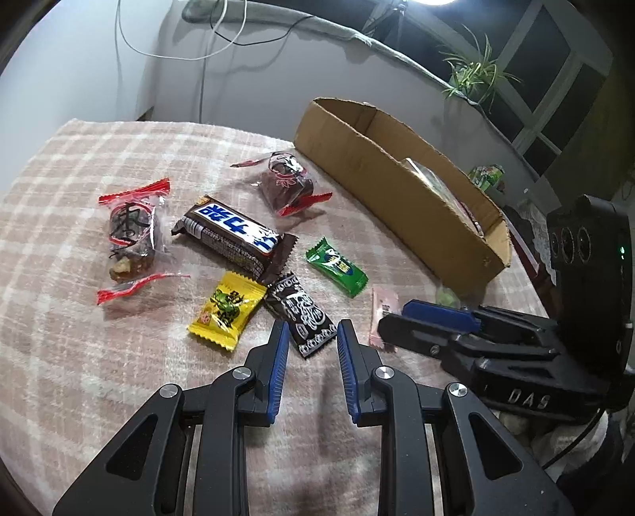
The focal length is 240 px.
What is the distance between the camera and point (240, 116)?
549 mm

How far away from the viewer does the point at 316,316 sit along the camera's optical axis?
0.453 feet

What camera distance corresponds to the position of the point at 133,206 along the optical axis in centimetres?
11.0

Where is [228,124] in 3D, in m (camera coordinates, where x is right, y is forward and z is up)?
(-0.232, 0.560, 0.381)

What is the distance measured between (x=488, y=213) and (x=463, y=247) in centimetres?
16.7

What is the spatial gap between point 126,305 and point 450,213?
23.0cm

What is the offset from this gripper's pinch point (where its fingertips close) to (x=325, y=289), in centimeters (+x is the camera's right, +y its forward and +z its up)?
(0.8, 3.0, 1.8)

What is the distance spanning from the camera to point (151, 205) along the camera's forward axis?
0.386ft

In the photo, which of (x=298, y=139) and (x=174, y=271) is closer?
(x=174, y=271)

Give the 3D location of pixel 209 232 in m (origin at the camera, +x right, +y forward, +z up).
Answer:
(-0.060, 0.131, 0.018)

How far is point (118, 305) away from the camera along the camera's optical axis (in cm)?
10.0

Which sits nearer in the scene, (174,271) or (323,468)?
(323,468)

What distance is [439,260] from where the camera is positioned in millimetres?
202

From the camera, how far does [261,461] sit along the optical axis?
85mm

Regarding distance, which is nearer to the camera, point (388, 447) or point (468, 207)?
point (388, 447)

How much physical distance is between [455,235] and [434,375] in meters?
0.112

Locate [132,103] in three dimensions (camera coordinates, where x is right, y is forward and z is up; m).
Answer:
(-0.399, 0.336, 0.353)

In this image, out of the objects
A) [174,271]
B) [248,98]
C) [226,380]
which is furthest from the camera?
[248,98]

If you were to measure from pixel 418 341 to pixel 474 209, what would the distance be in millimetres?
272

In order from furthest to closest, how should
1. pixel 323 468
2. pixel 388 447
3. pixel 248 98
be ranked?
pixel 248 98 → pixel 323 468 → pixel 388 447

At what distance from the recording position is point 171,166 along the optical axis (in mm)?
172

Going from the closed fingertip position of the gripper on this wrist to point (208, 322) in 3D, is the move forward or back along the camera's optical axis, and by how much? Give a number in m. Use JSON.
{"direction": "back", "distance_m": 0.019}

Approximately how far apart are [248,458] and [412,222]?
0.689 ft

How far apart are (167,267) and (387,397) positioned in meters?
0.131

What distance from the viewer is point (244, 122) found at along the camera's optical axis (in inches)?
22.23

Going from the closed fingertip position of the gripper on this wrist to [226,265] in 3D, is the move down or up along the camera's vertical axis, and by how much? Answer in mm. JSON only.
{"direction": "up", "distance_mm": 34}

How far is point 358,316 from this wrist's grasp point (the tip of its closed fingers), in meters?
0.041
